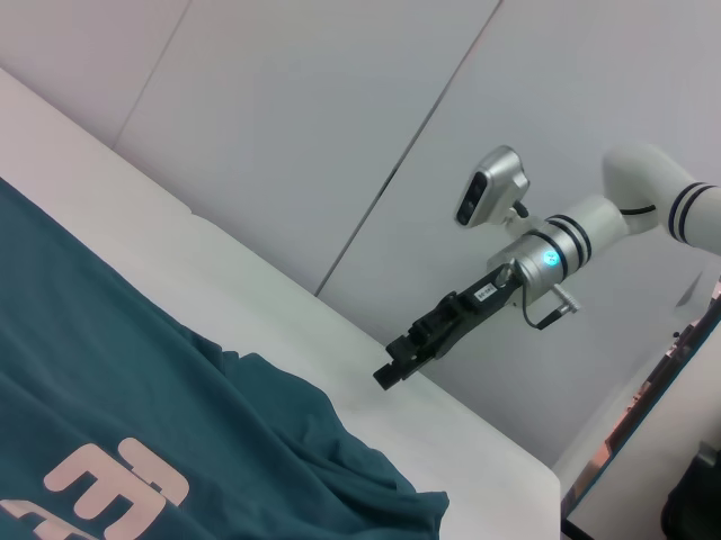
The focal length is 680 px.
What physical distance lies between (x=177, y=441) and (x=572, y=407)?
1.955ft

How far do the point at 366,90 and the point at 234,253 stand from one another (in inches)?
11.06

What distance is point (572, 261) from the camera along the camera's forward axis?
0.659 metres

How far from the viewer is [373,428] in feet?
2.063

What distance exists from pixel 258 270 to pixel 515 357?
0.349 m

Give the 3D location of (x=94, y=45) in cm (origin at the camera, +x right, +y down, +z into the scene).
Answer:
(-38.3, -34.0, 102.6)

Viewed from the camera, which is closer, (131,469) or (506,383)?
(131,469)

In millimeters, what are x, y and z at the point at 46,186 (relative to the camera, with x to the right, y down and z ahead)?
(-314, -91, 710)

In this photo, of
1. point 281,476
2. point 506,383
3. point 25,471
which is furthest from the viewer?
point 506,383

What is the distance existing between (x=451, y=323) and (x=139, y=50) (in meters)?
0.669

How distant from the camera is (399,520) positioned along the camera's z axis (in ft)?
1.528

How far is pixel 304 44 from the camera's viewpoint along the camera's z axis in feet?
3.087

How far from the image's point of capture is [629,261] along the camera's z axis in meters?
0.841

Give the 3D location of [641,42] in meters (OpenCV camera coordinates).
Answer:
(0.341, -0.276, 0.821)

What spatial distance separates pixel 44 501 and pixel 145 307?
25.2 centimetres

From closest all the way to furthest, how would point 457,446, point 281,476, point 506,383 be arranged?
point 281,476 → point 457,446 → point 506,383

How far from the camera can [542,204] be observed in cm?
86.9

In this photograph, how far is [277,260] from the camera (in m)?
0.972

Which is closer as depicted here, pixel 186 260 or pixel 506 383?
pixel 186 260

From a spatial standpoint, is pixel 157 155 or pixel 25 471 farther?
pixel 157 155

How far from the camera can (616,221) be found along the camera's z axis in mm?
678

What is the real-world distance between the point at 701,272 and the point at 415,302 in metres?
0.347

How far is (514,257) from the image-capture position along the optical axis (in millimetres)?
646
